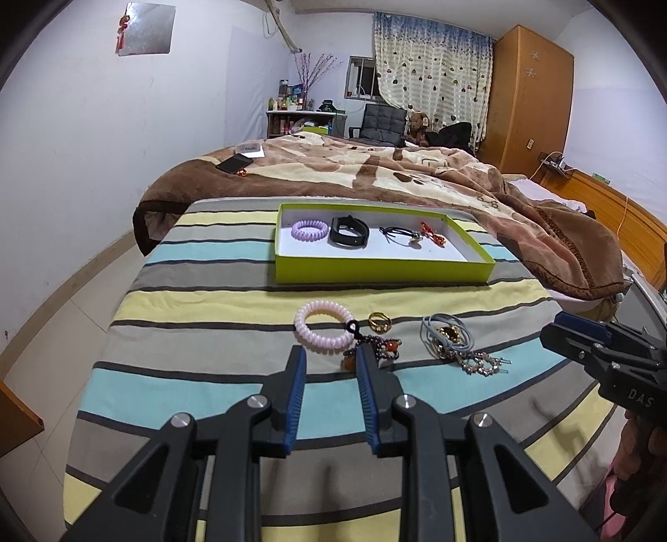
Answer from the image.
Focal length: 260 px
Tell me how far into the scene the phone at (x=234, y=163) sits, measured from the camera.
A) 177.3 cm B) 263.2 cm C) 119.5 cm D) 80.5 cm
D)
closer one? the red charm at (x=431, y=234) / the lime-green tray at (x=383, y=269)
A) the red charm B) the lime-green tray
B)
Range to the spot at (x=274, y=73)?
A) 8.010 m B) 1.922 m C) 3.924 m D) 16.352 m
B)
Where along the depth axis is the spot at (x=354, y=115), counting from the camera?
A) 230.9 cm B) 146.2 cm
A)
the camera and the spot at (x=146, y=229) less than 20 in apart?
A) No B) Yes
A)
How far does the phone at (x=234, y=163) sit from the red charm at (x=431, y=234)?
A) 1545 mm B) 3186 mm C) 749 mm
C)
